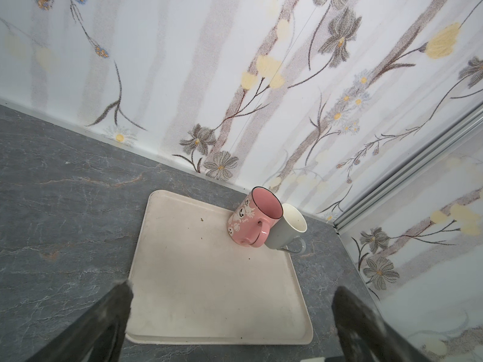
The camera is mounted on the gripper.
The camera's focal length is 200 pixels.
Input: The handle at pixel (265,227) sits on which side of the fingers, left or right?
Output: Right, I think.
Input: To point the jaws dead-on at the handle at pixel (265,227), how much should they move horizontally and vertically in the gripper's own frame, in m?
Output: It's 0.074 m right and 0.176 m down.
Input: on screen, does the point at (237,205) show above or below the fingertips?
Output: In the picture, the point at (237,205) is above the fingertips.
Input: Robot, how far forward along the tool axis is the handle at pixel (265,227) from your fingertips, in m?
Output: Estimated 0.262 m.
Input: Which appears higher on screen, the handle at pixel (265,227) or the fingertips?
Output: In the frame, the handle at pixel (265,227) appears higher than the fingertips.
